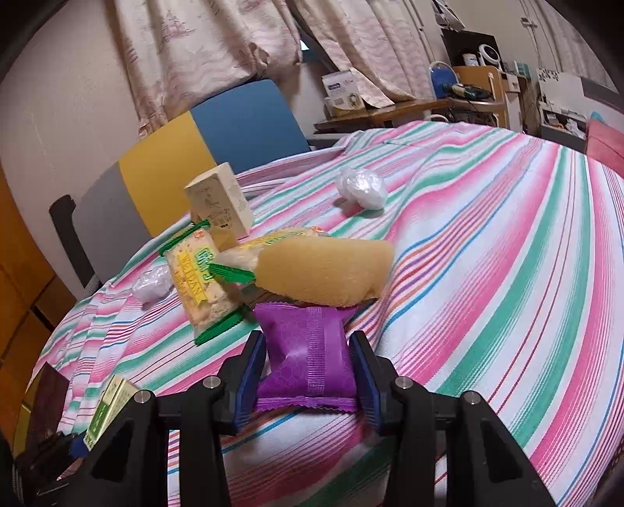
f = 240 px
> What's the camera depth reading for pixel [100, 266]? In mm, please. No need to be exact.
Its depth is about 780mm.
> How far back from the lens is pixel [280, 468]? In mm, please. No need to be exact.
The depth is 83mm.
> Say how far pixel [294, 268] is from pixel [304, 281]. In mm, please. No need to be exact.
9mm
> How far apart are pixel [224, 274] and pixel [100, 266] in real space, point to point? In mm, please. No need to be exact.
Estimated: 1066mm.
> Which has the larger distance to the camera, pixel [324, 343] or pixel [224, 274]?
That would be pixel [224, 274].
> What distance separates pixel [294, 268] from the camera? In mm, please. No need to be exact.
Roughly 128mm.
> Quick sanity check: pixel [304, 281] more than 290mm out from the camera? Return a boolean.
false
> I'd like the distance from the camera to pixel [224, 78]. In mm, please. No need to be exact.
About 722mm from the camera.
